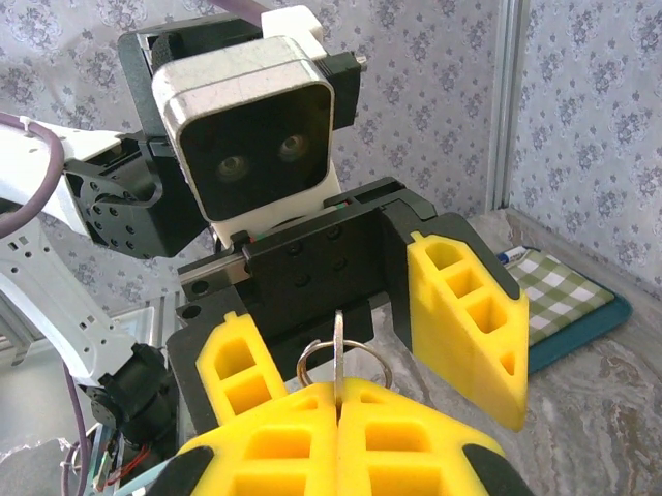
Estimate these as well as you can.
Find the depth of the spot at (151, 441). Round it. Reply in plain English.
Roughly 52 centimetres.
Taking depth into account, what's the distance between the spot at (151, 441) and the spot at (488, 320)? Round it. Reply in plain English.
I get 54 centimetres.
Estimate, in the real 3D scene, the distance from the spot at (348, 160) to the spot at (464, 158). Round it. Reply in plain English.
It's about 27 centimetres.
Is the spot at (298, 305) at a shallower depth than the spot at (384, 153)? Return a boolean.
True
